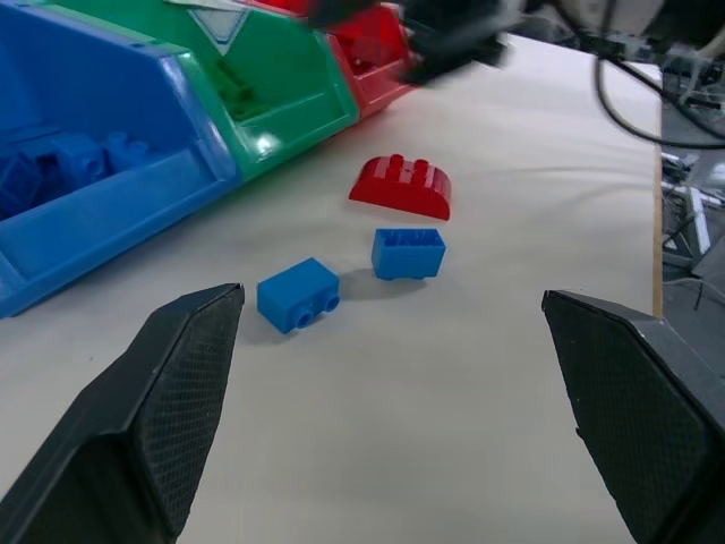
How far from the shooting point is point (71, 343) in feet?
0.543

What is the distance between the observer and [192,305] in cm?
8.0

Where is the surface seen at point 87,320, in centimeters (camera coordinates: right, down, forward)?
(-10.8, 1.9, 17.5)

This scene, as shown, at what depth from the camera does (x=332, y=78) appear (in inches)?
11.92

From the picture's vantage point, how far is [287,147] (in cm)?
25.0

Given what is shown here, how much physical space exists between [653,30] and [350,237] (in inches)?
8.57

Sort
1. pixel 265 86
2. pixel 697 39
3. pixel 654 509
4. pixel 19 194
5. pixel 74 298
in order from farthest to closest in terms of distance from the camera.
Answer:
1. pixel 265 86
2. pixel 697 39
3. pixel 19 194
4. pixel 74 298
5. pixel 654 509

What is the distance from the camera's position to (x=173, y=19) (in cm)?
31.6

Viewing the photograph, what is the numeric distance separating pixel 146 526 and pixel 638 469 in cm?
7.3

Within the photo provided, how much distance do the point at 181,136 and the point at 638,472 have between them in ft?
0.720

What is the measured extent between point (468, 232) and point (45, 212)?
0.198 meters

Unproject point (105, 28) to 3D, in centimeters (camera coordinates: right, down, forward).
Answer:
(-13.5, -12.9, 23.3)

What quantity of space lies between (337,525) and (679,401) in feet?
0.316

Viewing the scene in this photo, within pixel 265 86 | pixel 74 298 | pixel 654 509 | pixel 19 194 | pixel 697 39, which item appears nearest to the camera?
pixel 654 509

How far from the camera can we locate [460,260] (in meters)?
0.234

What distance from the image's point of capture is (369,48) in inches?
14.58

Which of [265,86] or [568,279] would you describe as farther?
[265,86]

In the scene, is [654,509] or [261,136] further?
[261,136]

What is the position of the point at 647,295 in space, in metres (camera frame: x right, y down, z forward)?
(0.148, 0.011, 0.230)

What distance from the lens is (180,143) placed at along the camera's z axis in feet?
0.712

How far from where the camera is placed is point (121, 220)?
0.175 m

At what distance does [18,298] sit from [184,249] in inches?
2.90

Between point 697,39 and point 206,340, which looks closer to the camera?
point 206,340
